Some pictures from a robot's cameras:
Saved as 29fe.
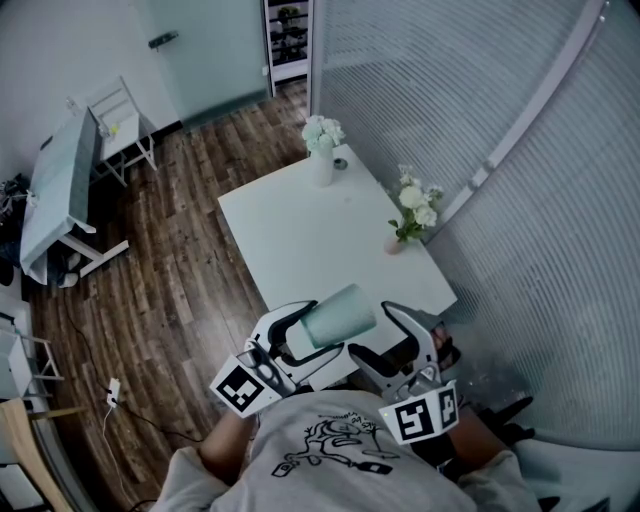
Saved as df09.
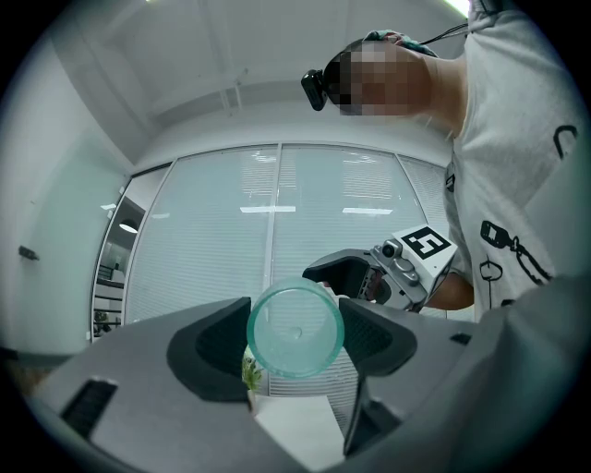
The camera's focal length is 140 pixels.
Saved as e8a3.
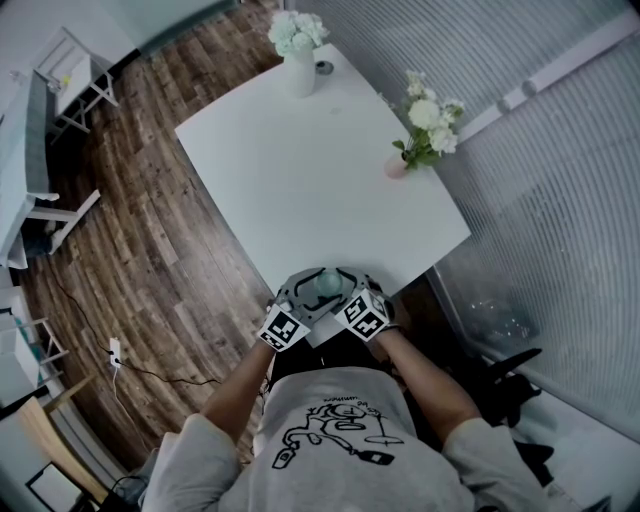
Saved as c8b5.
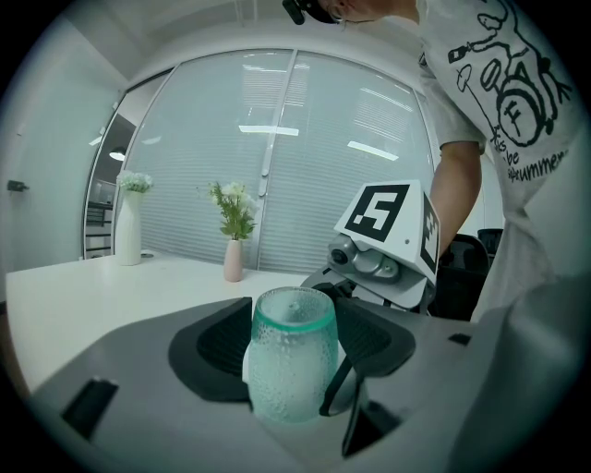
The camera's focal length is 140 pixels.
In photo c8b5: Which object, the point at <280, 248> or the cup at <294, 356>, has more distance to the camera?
The point at <280, 248> sits farther back.
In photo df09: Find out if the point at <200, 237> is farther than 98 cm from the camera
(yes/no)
No
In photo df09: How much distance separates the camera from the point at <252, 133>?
Its depth is about 113.1 cm.
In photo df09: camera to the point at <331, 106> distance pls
About 138.8 cm.
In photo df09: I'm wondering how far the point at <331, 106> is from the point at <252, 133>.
113.5 cm
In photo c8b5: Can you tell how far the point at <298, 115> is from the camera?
It's 63.0 cm away.
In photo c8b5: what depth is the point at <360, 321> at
6.3 cm from the camera.
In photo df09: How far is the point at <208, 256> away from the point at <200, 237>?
About 14.1 cm apart.
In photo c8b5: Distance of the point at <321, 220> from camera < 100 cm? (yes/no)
Yes
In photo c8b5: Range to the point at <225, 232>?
It's roughly 41.7 cm from the lens.
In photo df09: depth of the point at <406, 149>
It's roughly 107.7 cm from the lens.
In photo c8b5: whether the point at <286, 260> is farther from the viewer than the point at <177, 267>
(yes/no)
Yes
